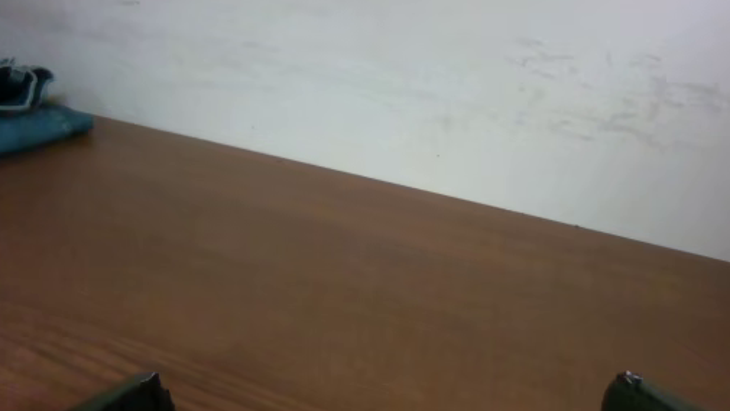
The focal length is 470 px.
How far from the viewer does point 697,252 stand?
0.563 metres

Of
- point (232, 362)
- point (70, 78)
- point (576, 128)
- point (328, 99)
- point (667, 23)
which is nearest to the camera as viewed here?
point (232, 362)

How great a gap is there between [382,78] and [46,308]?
0.425m

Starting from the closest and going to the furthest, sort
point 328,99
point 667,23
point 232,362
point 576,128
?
point 232,362
point 667,23
point 576,128
point 328,99

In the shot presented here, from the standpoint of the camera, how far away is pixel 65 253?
1.376ft

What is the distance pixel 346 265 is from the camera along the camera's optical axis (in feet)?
1.485

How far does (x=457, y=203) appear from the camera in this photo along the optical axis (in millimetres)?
610

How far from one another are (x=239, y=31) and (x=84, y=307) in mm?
406

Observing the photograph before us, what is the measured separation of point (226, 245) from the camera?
1.511 ft

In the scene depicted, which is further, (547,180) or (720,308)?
(547,180)

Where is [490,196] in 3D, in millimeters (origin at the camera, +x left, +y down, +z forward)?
(-166, -12, 612)

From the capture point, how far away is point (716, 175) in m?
0.524

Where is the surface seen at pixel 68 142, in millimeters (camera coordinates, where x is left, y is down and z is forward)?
(391, -83, 637)

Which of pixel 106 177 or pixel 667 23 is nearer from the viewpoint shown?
pixel 667 23

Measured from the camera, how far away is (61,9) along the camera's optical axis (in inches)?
27.07

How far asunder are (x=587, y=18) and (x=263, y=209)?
412 mm

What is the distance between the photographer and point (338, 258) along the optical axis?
0.462 metres

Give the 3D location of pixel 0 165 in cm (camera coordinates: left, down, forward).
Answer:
(41.8, -4.5, 55.4)

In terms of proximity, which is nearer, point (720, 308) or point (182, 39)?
point (720, 308)

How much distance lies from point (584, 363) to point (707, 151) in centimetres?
32.5

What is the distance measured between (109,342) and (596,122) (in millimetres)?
534

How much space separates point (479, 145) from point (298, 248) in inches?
10.66

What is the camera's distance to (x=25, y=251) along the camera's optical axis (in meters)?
0.415
